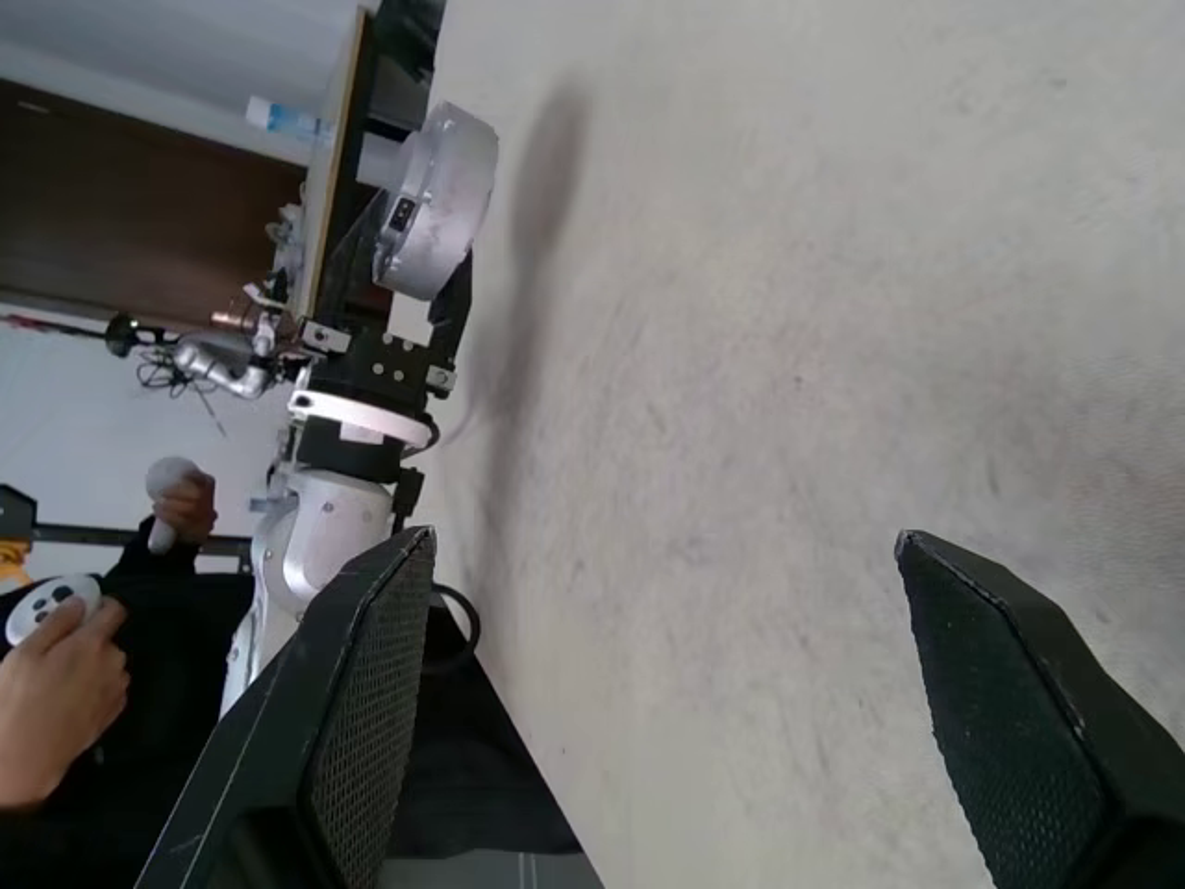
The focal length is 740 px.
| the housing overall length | 8.7 centimeters |
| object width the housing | 4.1 centimeters |
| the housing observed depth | 32.0 centimeters |
